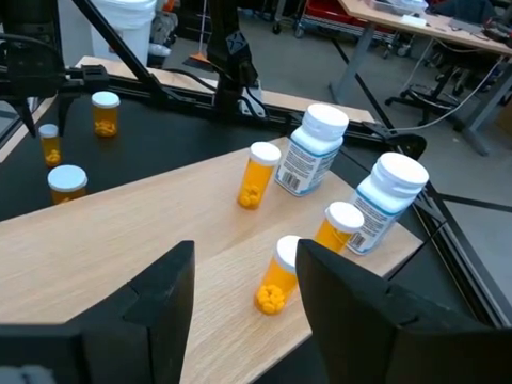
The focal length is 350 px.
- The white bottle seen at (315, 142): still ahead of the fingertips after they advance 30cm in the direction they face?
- No.
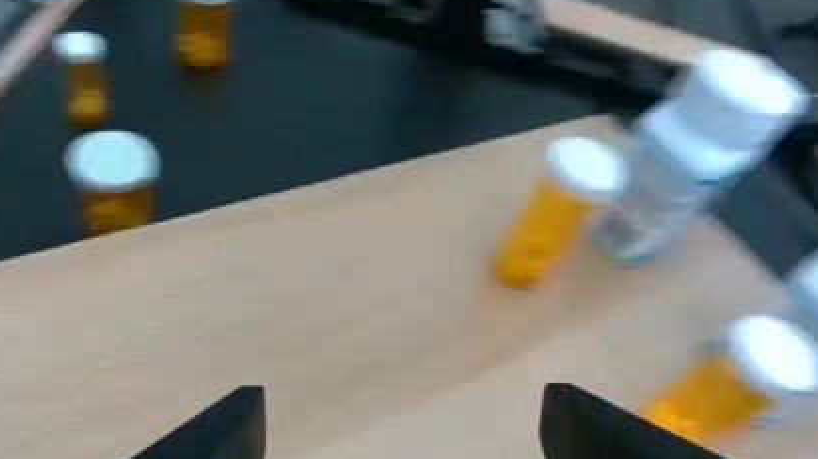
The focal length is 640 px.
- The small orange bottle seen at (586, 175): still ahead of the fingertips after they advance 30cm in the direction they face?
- No.
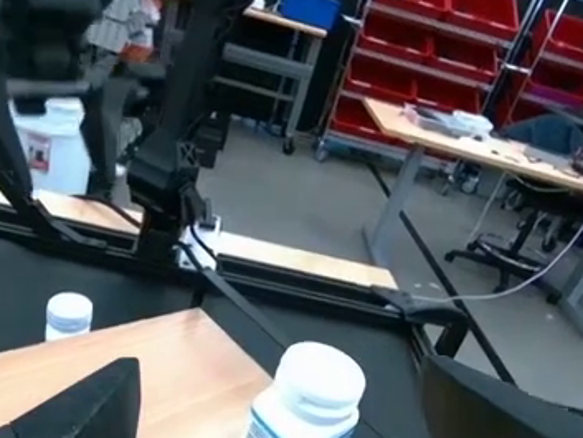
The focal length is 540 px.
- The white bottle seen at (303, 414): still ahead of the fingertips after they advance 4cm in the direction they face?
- Yes.
